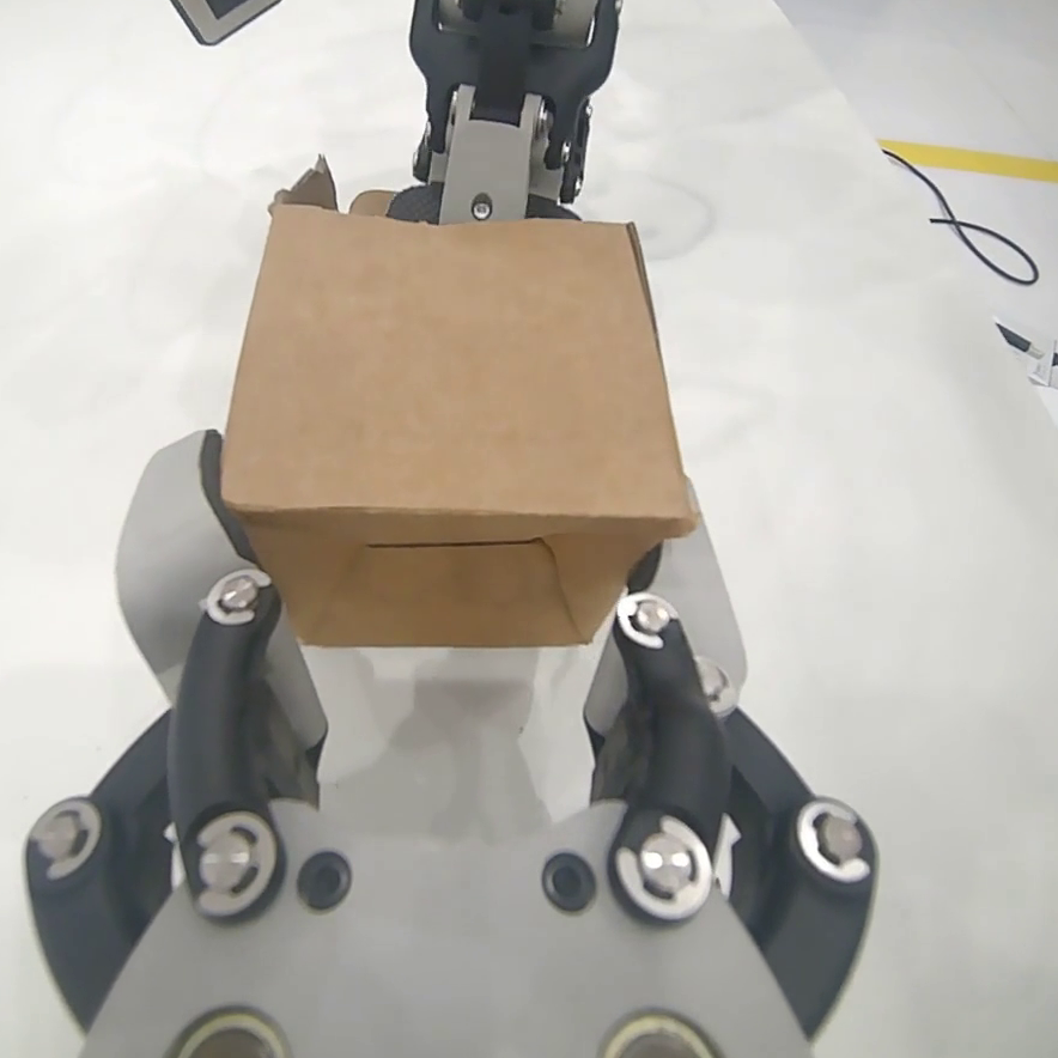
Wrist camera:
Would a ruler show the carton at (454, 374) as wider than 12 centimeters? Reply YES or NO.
NO.

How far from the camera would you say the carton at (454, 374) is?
Approx. 101 millimeters.

